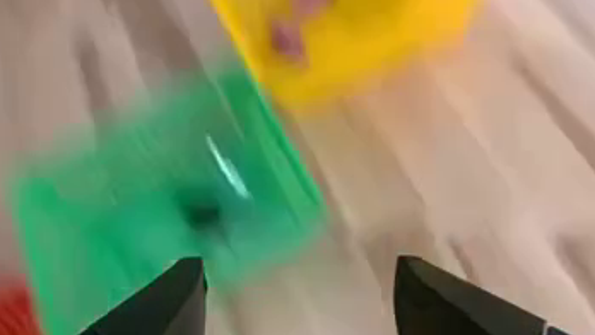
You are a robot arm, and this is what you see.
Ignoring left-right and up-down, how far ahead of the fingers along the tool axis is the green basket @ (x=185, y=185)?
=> 24 centimetres.
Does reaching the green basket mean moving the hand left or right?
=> Left.
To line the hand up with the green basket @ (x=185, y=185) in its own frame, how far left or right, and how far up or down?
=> 6 centimetres to the left, 7 centimetres down.
